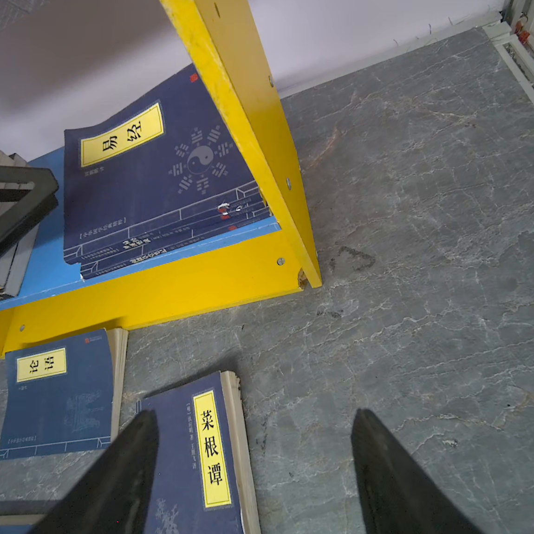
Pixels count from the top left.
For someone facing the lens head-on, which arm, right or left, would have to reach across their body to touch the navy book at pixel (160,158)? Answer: left
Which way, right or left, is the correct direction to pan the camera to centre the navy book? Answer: left
